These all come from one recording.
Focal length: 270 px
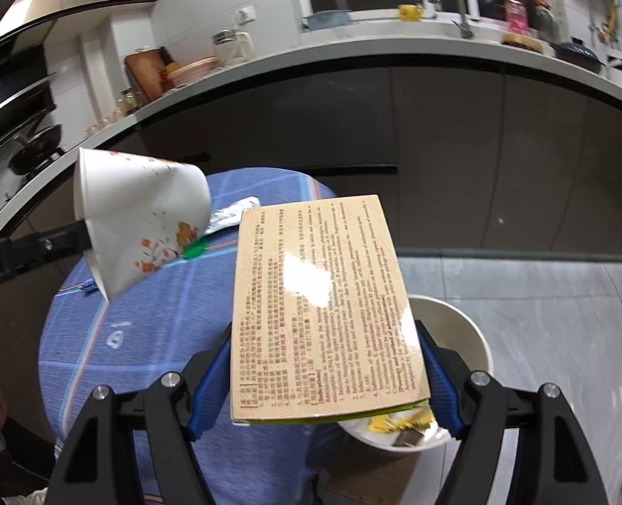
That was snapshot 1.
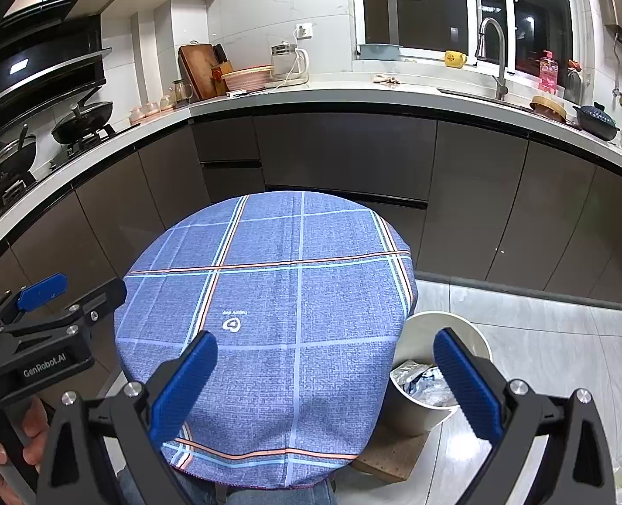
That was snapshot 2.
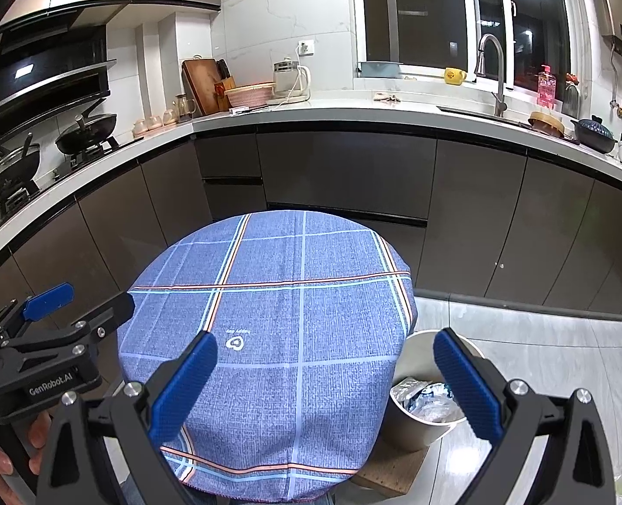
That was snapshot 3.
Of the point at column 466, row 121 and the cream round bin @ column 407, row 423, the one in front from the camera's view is the cream round bin @ column 407, row 423.
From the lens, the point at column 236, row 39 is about 1.260 m away.
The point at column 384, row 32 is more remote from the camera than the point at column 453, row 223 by 0.186 m.
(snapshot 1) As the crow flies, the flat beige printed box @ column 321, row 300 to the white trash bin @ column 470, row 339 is 0.267 m.
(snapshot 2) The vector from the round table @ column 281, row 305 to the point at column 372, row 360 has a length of 0.155 m.
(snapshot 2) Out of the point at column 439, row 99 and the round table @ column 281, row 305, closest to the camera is the round table @ column 281, row 305.
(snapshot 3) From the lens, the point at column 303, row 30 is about 1.129 m away.
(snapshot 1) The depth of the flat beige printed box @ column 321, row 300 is 0.107 m.
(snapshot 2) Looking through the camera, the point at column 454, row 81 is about 1.016 m away.
